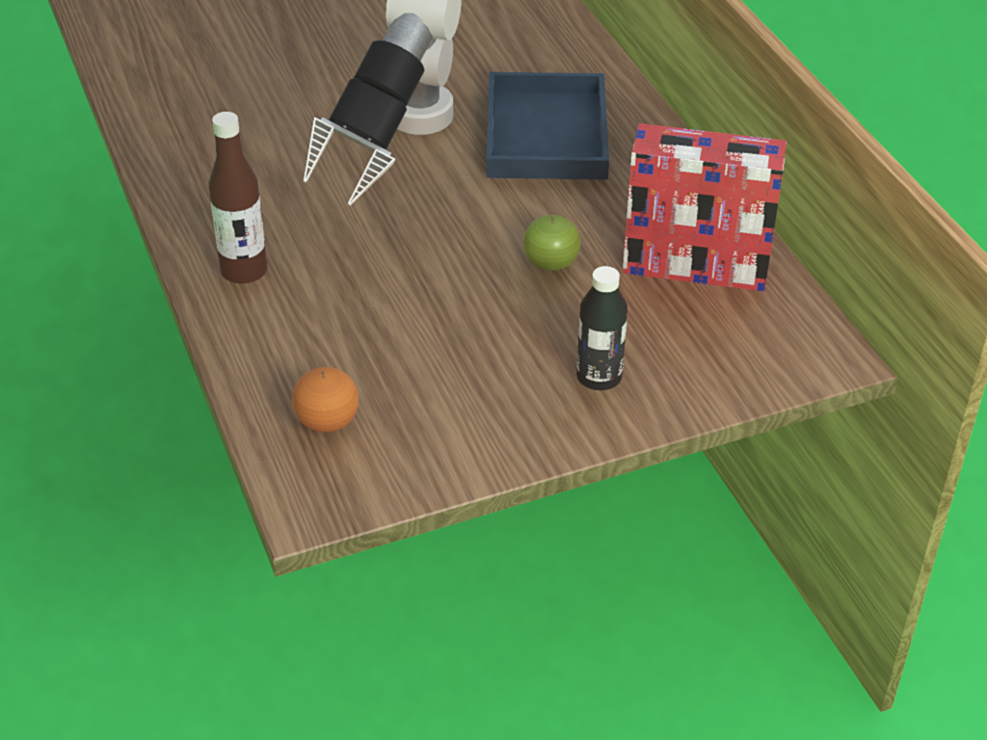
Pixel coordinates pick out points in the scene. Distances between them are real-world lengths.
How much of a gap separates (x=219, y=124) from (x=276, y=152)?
0.352m

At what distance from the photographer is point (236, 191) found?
6.626 feet

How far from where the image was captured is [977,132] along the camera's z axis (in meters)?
3.623

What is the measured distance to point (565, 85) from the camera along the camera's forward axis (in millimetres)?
2419

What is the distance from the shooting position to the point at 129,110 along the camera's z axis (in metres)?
2.394

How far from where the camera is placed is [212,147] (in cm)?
232.8

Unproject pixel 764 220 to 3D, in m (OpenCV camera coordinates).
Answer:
(0.331, -0.183, 2.034)

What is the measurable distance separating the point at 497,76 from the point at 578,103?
0.405 feet

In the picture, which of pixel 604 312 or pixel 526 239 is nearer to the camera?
pixel 604 312

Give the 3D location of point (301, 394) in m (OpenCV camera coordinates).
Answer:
(-0.218, 0.028, 1.886)

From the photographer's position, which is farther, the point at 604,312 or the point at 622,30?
the point at 622,30

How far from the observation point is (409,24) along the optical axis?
206.5 centimetres

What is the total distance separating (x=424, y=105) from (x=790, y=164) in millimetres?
522

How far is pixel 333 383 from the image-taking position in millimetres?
1884

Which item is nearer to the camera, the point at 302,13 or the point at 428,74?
the point at 428,74

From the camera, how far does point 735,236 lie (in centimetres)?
206.0

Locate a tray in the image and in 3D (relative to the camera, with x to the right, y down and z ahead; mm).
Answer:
(546, 126), at (76, -345, 2365)

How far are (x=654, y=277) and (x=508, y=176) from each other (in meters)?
0.280
